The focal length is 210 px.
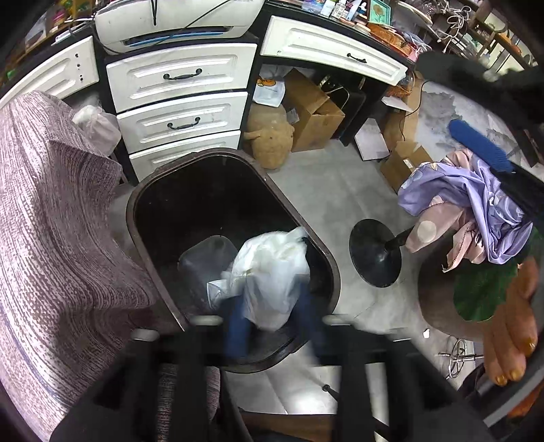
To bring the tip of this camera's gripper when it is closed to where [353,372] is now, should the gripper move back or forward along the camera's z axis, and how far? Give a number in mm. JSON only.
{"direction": "back", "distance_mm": 78}

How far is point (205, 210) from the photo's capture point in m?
0.417

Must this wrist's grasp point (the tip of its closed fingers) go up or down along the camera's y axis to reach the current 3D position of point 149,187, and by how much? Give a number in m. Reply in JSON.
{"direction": "up", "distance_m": 0.094}

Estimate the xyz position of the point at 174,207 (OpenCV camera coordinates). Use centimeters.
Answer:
(-17.6, -3.8, 34.4)

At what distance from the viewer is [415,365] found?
0.051 m

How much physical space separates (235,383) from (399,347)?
0.757m

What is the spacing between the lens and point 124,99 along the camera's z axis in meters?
0.395

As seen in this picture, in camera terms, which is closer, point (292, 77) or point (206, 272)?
point (206, 272)

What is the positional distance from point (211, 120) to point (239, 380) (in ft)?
3.037

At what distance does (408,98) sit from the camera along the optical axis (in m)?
1.012

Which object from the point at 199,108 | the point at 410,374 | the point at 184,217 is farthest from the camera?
the point at 199,108

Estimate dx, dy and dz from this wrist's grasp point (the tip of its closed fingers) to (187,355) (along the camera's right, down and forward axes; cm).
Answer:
(-3.1, 1.2, -6.9)

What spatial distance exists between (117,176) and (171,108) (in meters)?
0.448

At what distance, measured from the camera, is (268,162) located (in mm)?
925

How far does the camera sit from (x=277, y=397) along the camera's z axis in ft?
1.962

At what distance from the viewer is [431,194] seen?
50.3 cm

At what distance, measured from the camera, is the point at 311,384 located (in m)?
0.647

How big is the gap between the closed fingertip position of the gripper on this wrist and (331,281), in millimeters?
164

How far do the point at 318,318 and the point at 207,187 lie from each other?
12.68 inches

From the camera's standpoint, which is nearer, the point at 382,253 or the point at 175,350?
the point at 175,350

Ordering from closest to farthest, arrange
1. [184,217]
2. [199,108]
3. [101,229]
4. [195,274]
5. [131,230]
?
1. [101,229]
2. [131,230]
3. [184,217]
4. [195,274]
5. [199,108]

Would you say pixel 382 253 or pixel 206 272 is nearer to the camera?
pixel 206 272

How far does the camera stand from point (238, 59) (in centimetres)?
46.2

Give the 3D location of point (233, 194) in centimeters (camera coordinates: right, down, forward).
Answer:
(-7.4, -6.3, 38.4)

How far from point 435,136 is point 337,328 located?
1.680m

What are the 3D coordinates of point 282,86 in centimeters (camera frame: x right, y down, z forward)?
(4.3, -65.4, 80.0)

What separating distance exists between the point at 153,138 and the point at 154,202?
1.456ft
